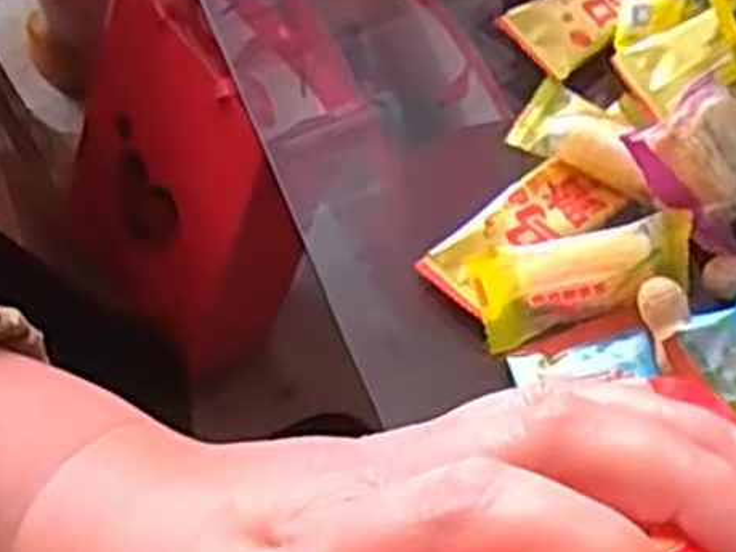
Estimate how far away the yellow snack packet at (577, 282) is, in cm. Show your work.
Opposite edges: (477, 308), (688, 255)
True span ≈ 7.2 cm
Span in the image = sqrt((688 - 477)^2 + (308 - 255)^2) = 218 px
Focal length ≈ 1100 px
Depth = focal length * true span / span in the image = 1100 * 7.2 / 218 = 36.3 cm
